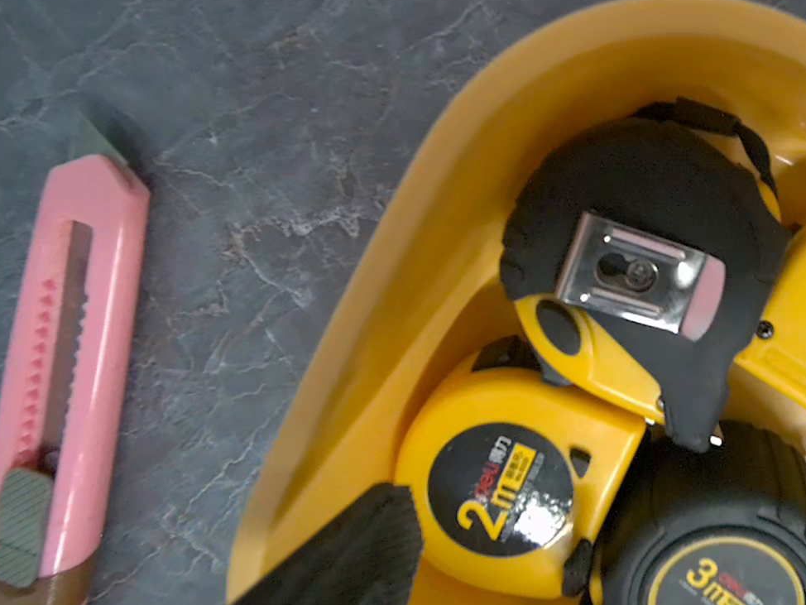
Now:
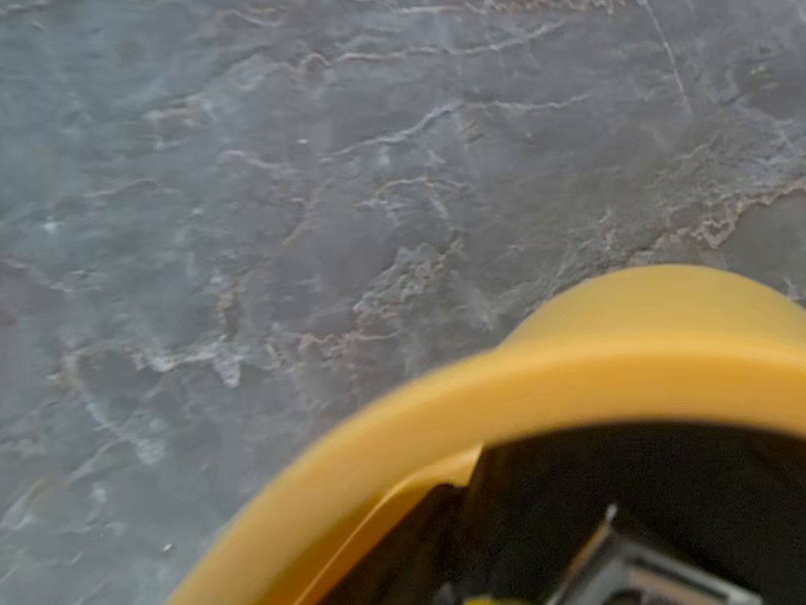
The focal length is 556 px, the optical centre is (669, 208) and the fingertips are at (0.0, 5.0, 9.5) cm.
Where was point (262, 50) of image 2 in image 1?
out of view
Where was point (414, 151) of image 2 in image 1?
[459, 39]
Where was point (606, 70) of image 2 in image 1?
out of view
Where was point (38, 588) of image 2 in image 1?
[236, 416]
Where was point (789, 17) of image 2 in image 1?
out of view
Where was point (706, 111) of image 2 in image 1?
out of view
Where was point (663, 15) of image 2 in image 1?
out of view
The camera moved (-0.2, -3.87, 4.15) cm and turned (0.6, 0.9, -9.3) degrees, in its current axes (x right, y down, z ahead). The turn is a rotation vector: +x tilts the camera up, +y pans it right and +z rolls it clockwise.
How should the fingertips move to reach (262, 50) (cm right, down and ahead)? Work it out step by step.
Match in image 1: out of view, so can't triangulate
Depth ≈ 10.1 cm
Right of the camera ≈ -7.4 cm
Down from the camera ≈ -2.7 cm
Offset = (right, down, depth) - fingertips = (-7.4, -2.7, 10.1) - (0.0, 5.0, 9.5) = (-7.4, -7.7, 0.6) cm
Would the fingertips close on that exact spot? no
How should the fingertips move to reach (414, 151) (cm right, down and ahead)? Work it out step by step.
Match in image 1: (459, 39)
Lens distortion: small
Corrected for the turn = (459, 39) rotated by (-0.6, -0.9, 9.3) degrees = (479, 12)
Shift in y = 12 - 151 = -139 px
Pixels from centre = 12 - 208 = -196 px
Depth = (focal length · move down - pixels from centre · move ahead) / shift = (556 · (-3.87) - (-196) · 4.15) / (-139) = (-2151.72 - (-813.4)) / (-139) = -1338.32 / (-139) = 9.6 cm
Right of the camera = (x - centre x) · depth / focal length = (414 - 669) · 9.6 / 556 = -4.4 cm
Down from the camera = (y - centre y) · depth / focal length = (151 - 208) · 9.6 / 556 = -1.0 cm
Offset = (right, down, depth) - fingertips = (-4.4, -1.0, 9.6) - (0.0, 5.0, 9.5) = (-4.4, -6.0, 0.1) cm
Would the fingertips close on that exact spot? no
